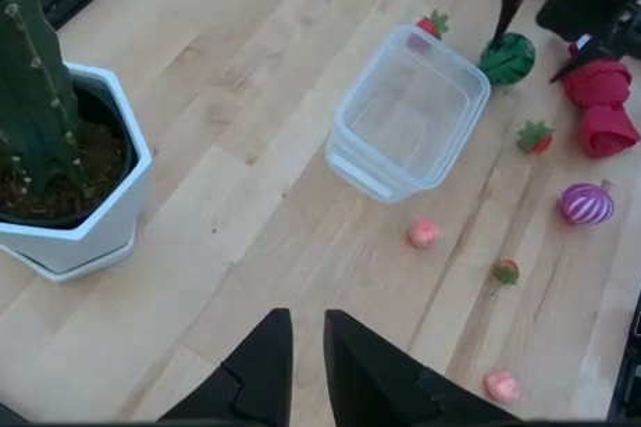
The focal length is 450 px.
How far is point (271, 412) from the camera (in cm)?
6.2
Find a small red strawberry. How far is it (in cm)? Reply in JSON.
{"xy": [534, 141], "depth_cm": 55.2}
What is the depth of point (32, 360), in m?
0.376
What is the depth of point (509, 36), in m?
0.538
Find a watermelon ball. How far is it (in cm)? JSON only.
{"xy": [509, 56], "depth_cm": 53.7}
